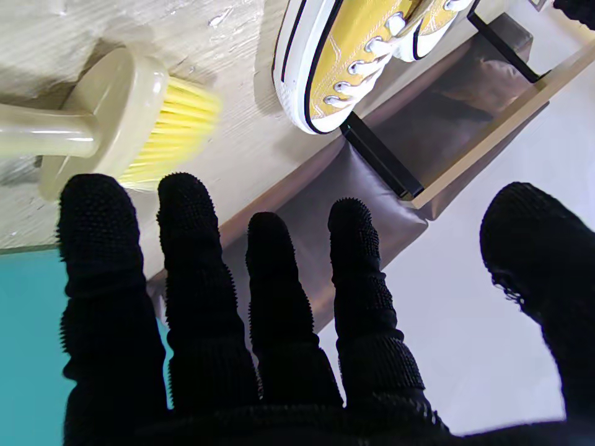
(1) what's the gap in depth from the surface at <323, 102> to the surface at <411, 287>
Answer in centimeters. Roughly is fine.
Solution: 30 centimetres
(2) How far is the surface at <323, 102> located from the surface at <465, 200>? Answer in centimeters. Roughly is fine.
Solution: 45 centimetres
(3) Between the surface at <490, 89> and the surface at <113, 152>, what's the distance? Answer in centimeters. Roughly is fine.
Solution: 74 centimetres
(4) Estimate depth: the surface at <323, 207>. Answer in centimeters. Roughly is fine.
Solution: 56 centimetres
